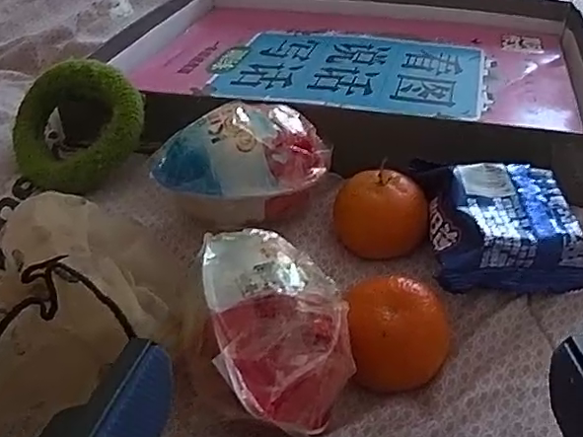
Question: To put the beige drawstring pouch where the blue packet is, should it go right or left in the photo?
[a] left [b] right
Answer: b

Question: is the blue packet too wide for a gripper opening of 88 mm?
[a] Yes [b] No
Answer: b

